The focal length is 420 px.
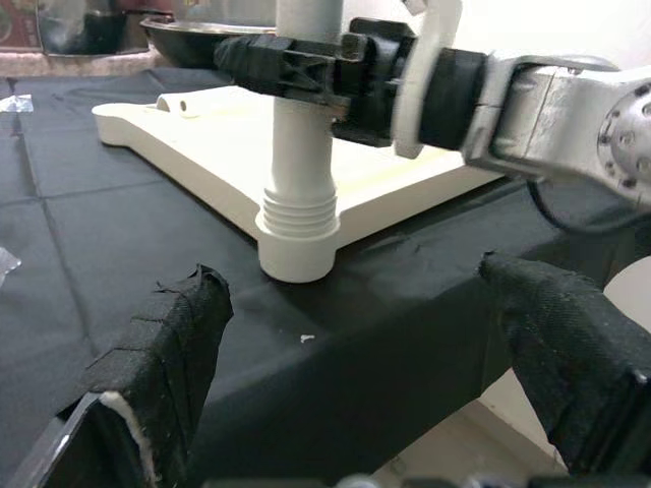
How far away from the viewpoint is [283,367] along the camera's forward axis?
221mm

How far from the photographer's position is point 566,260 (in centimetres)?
37.1

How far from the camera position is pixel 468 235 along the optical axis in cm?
35.0

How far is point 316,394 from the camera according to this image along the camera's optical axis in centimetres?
22.6

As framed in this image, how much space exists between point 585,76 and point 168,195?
332 mm

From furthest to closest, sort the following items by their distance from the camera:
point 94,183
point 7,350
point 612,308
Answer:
point 94,183
point 7,350
point 612,308

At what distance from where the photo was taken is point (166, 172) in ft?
1.349

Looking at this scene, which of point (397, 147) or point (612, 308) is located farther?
point (397, 147)

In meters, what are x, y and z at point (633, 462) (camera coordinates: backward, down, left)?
(-0.061, 0.033, -0.046)

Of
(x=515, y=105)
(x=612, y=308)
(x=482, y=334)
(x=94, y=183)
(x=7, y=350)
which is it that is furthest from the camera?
(x=94, y=183)

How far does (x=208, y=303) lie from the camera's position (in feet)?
0.294

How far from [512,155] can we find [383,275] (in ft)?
0.460

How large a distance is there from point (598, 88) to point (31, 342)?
0.291 meters

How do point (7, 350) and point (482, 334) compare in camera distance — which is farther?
point (482, 334)

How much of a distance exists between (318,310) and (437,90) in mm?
146

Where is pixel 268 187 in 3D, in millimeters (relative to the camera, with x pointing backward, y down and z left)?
(-255, -35, 37)

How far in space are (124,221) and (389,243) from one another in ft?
0.707

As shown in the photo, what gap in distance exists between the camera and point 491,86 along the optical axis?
0.561 feet

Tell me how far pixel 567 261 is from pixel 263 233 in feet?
0.927

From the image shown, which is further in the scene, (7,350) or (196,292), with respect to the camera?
(7,350)

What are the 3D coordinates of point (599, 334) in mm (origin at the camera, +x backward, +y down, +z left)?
(-67, 15, -45)

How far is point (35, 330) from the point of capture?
0.226 meters

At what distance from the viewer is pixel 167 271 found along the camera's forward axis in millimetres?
282
